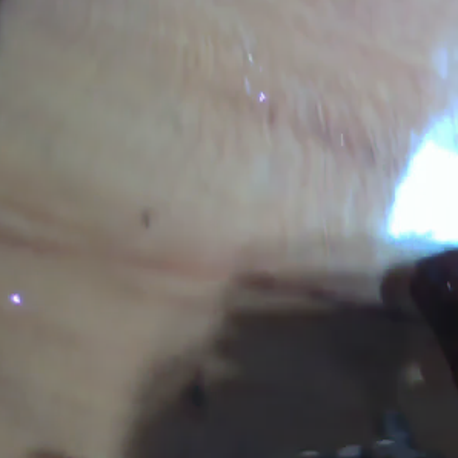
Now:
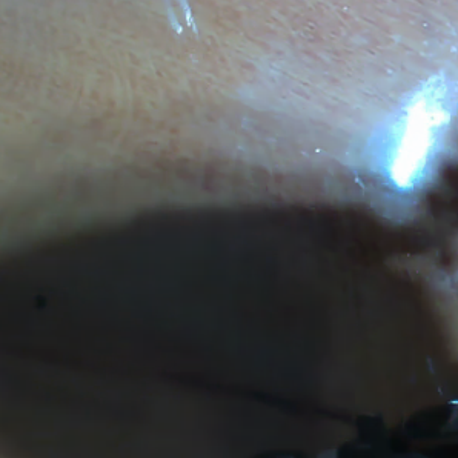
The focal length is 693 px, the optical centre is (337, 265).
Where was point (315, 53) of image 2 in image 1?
[352, 11]
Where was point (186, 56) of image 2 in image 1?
[255, 19]
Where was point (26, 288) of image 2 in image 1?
[134, 205]
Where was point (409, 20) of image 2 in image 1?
out of view
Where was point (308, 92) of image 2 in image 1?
[347, 42]
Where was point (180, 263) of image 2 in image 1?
[250, 182]
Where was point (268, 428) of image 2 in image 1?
[322, 316]
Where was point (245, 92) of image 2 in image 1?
[298, 45]
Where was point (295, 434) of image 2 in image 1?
[345, 321]
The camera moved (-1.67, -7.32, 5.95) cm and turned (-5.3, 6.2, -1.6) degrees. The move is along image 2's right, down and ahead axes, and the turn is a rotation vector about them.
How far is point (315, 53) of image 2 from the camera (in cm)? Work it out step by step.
Same point in image 1: (352, 11)
Lens distortion: small
With the camera's turn undone = (352, 11) rotated by (5.3, -6.2, 1.6) degrees = (284, -66)
Parallax in y = -66 - 53 = -119 px
Pixels from centre = -66 - 265 = -331 px
Depth = (focal length · move down - pixels from centre · move ahead) / parallax = (693 · (-7.32) - (-331) · 5.95) / (-119) = (-5072.76 - (-1969.45)) / (-119) = -3103.31 / (-119) = 26.1 cm
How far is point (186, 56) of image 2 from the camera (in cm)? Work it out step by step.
Same point in image 1: (255, 19)
Lens distortion: small
With the camera's turn undone = (255, 19) rotated by (5.3, -6.2, 1.6) degrees = (181, -65)
Parallax in y = -65 - 56 = -121 px
Pixels from centre = -65 - 265 = -330 px
Depth = (focal length · move down - pixels from centre · move ahead) / parallax = (693 · (-7.32) - (-330) · 5.95) / (-121) = (-5072.76 - (-1963.5)) / (-121) = -3109.26 / (-121) = 25.7 cm
